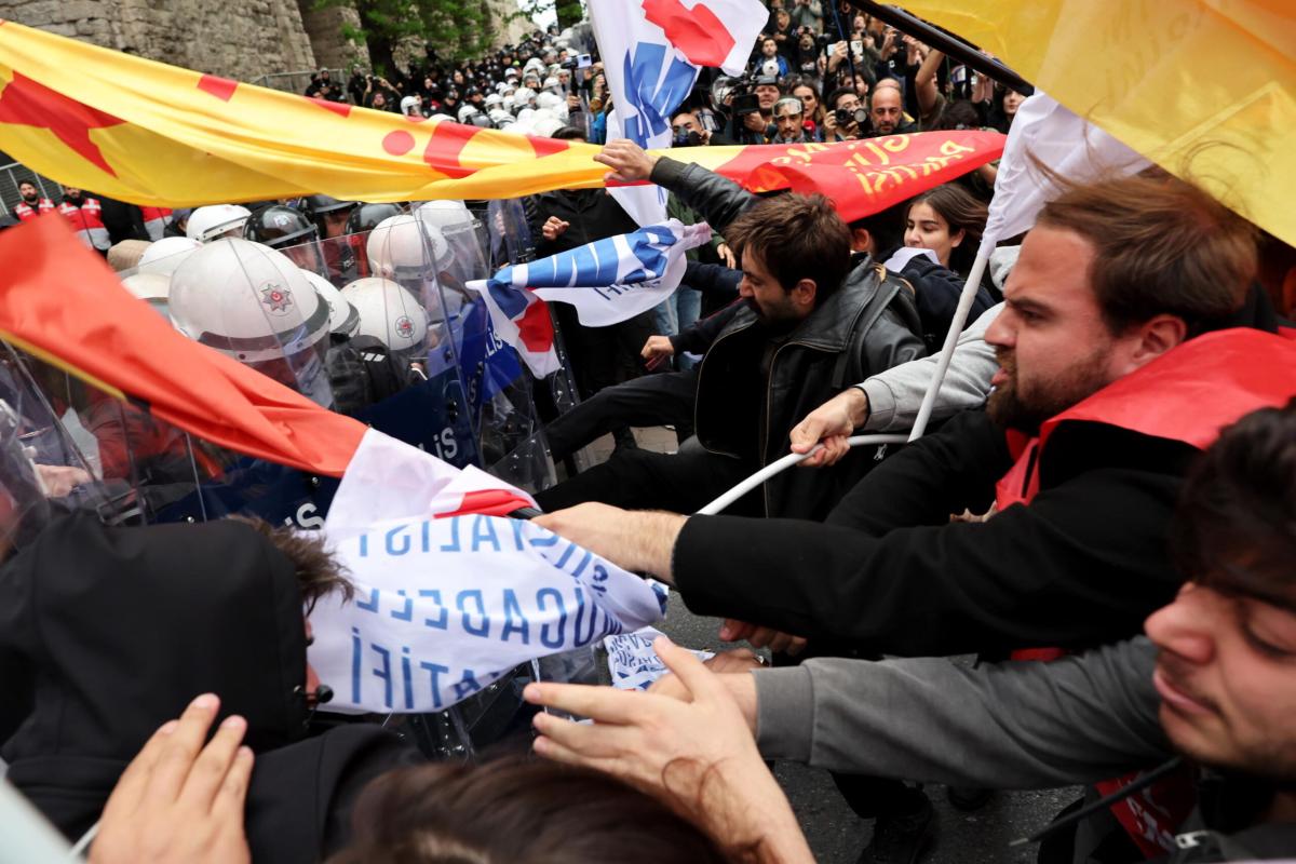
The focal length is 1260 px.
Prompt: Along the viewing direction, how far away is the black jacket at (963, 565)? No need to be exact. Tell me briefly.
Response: Seen from the camera, the black jacket at (963, 565) lies at a depth of 1.7 m.

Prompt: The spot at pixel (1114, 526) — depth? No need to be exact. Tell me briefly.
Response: The depth of the spot at pixel (1114, 526) is 1.6 m.

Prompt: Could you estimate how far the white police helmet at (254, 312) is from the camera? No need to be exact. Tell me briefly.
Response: Measured from the camera, the white police helmet at (254, 312) is 2.5 m away.

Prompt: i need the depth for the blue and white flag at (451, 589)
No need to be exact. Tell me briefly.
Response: The distance from the camera to the blue and white flag at (451, 589) is 1.8 m.

